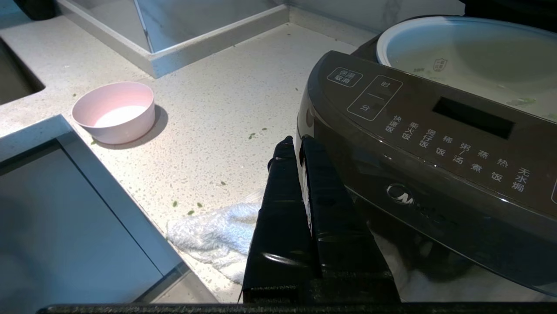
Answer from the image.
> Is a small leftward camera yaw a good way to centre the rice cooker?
no
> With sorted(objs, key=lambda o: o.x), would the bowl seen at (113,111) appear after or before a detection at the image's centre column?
before
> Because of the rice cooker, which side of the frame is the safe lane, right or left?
left
